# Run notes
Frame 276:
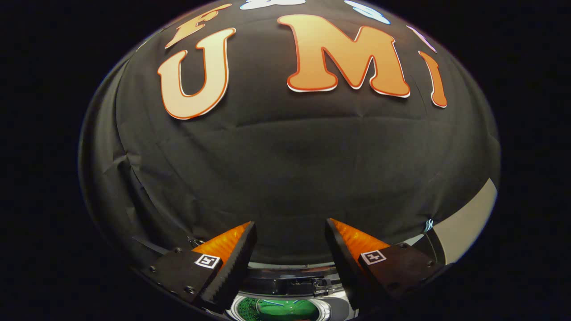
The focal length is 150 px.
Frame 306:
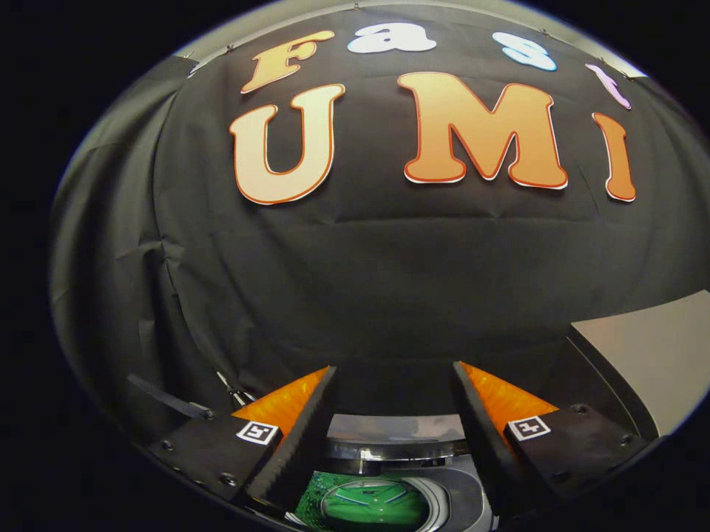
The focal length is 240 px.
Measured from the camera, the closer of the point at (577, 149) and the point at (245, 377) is the point at (577, 149).
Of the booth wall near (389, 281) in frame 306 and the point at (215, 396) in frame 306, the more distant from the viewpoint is the point at (215, 396) in frame 306.
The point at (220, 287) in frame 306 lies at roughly 0.66 m from the camera.
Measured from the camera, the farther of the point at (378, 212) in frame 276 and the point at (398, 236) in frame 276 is the point at (398, 236) in frame 276.
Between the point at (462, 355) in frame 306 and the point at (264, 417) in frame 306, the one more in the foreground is the point at (264, 417) in frame 306.
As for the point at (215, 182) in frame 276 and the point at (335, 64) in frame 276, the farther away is the point at (215, 182) in frame 276.
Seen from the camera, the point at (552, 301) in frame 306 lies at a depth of 0.44 m.
